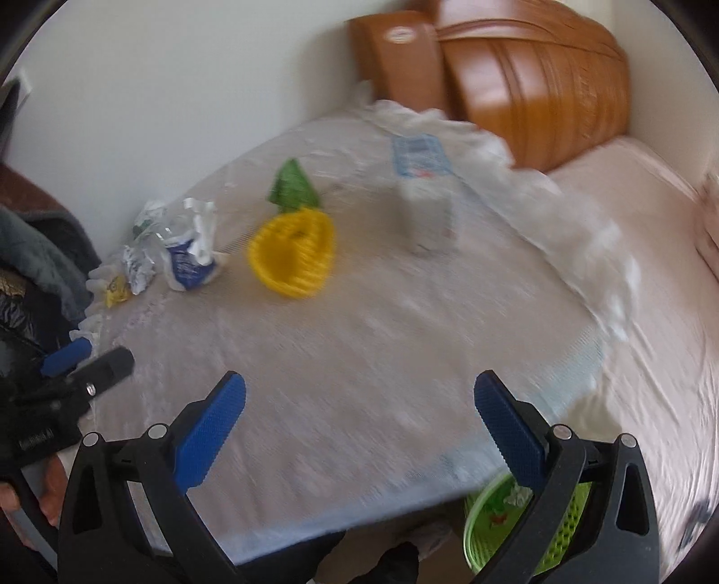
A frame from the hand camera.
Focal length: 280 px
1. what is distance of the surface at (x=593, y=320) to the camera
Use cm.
Approximately 17 centimeters
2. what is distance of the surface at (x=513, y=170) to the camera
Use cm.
Approximately 25 centimeters
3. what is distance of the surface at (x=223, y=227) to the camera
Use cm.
Approximately 34 centimeters
